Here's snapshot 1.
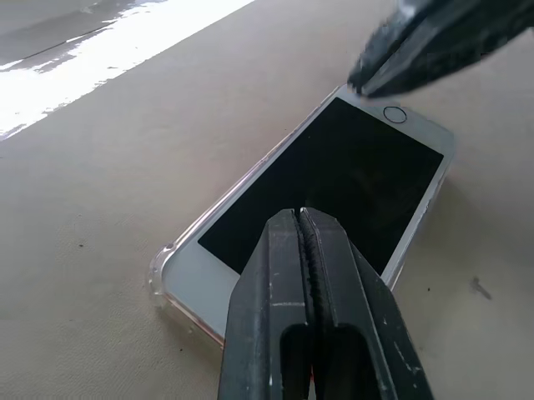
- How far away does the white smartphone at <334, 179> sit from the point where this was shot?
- approximately 12.8 cm
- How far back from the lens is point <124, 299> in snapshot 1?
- approximately 9.2 cm
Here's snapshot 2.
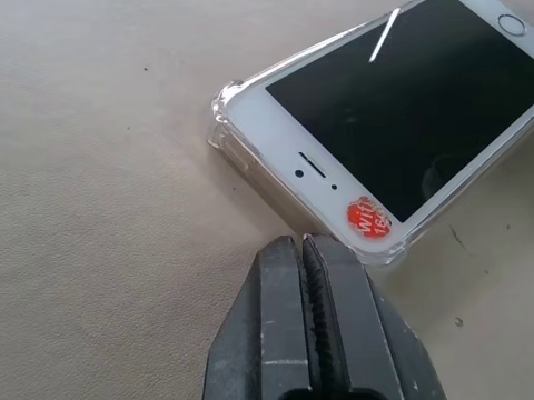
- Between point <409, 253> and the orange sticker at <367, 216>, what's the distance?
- approximately 2.1 cm
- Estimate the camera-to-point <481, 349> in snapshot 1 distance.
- approximately 10.2 cm
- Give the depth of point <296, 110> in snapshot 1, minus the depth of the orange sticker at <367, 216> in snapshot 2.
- 4.6 cm
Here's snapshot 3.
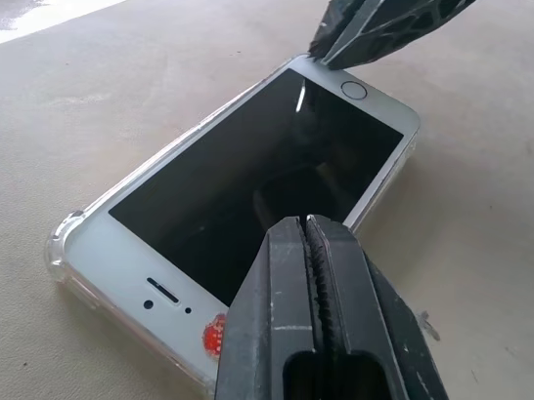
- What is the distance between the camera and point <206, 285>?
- approximately 9.0 cm
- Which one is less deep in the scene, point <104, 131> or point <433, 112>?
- point <104, 131>
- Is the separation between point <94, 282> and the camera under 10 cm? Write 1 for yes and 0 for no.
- 1
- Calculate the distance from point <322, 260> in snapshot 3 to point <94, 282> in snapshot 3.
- approximately 5.1 cm
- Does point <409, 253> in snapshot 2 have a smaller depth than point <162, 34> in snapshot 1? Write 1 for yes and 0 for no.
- 1
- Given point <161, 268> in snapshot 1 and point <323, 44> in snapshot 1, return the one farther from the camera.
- point <323, 44> in snapshot 1
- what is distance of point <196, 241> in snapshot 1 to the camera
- approximately 9.9 cm
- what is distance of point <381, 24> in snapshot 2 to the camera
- approximately 14.2 cm
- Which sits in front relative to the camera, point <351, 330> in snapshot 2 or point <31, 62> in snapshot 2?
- point <351, 330> in snapshot 2
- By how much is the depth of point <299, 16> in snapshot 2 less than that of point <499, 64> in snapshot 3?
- 5.5 cm
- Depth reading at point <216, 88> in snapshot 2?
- approximately 13.0 cm
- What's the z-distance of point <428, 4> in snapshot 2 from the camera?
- approximately 15.1 cm
